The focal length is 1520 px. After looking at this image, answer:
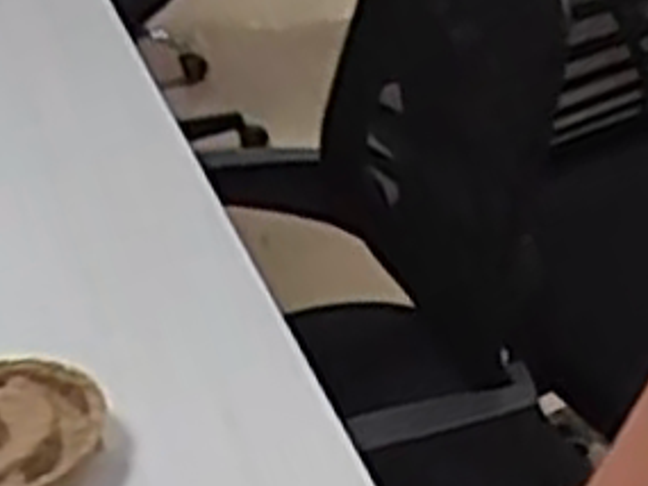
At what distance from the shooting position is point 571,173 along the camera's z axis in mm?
1670

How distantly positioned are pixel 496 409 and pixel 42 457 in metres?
0.352

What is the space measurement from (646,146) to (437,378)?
1.184 feet

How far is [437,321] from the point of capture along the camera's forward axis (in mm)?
1653

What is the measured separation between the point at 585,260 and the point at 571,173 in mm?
117

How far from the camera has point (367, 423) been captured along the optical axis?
1.102m

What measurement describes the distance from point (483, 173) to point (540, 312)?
0.683 ft

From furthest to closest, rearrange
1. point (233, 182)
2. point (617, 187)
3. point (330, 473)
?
1. point (617, 187)
2. point (233, 182)
3. point (330, 473)

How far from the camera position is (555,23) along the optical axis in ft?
5.199

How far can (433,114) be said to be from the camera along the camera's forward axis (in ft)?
5.002

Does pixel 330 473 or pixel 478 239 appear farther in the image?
pixel 478 239

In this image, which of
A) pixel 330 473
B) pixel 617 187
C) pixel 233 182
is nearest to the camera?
pixel 330 473

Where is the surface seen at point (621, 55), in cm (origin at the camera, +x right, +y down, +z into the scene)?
(32.7, -20.7, 165.1)

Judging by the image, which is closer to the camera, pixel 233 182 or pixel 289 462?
pixel 289 462

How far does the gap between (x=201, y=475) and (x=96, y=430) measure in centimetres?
7.4

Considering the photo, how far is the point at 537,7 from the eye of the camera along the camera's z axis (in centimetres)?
157.0

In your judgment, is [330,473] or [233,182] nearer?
[330,473]

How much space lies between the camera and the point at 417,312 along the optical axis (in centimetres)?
164.0

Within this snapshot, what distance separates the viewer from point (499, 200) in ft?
5.347

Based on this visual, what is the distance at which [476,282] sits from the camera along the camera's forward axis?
1662mm

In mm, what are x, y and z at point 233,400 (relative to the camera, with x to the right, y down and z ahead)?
(-62, 110, 1080)

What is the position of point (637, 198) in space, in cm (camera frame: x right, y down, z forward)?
(36.5, -5.2, 174.6)

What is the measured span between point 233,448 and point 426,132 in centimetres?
56.9
